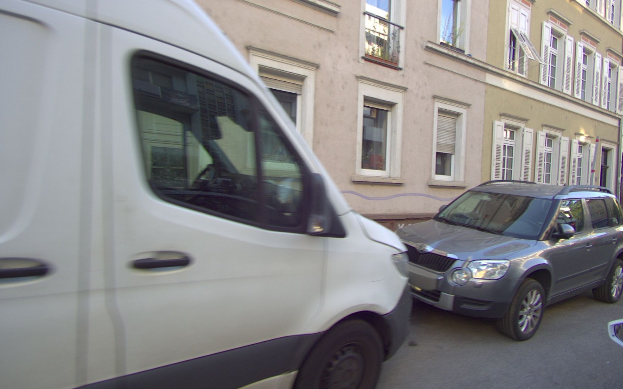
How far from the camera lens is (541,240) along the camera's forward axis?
12.0 feet

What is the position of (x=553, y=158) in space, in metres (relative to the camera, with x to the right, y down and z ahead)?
(8.70, -1.33, 11.59)

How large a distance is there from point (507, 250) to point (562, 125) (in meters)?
11.7

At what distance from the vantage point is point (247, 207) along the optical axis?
1681mm

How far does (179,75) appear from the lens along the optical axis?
58.7 inches

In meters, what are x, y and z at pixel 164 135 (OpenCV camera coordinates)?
(-0.66, -0.26, 1.42)

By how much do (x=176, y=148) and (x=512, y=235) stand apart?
3716mm

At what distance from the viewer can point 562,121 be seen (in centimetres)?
1188

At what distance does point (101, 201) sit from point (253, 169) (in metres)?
0.64

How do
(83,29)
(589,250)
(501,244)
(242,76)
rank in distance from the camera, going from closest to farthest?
(83,29) < (242,76) < (501,244) < (589,250)

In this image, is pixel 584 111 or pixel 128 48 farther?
pixel 584 111

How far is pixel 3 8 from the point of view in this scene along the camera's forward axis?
40.9 inches

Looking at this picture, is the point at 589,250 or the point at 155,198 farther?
the point at 589,250

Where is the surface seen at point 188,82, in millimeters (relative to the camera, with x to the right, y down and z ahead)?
(-635, -559, 1622)

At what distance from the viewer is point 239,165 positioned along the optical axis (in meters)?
1.59

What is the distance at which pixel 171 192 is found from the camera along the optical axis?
1537mm

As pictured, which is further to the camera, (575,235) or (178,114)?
(575,235)

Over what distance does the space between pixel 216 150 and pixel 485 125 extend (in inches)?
385

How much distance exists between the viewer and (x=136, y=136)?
1.36m

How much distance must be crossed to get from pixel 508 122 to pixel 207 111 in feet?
36.2

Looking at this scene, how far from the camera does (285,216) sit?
173 centimetres

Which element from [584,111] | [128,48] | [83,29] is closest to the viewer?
[83,29]

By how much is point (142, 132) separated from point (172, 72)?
32 centimetres
